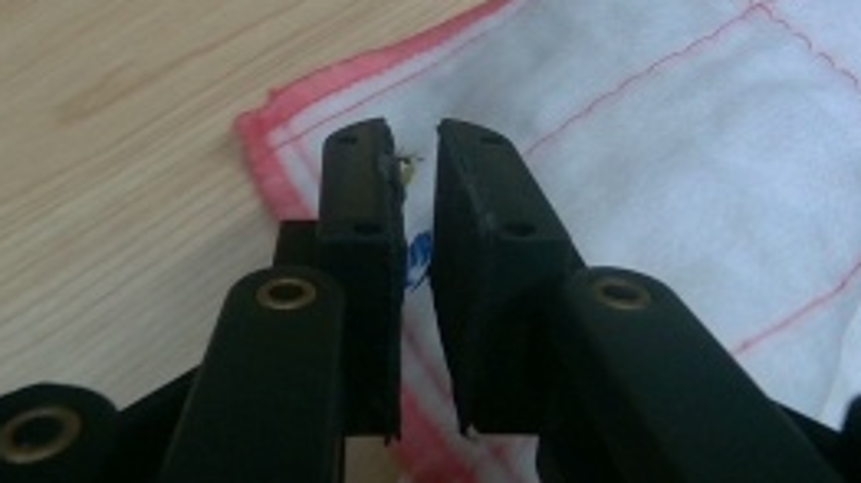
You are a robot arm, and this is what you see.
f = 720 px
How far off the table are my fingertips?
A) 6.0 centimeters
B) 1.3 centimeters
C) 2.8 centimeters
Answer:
C) 2.8 centimeters
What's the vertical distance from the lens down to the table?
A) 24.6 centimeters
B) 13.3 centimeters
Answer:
B) 13.3 centimeters
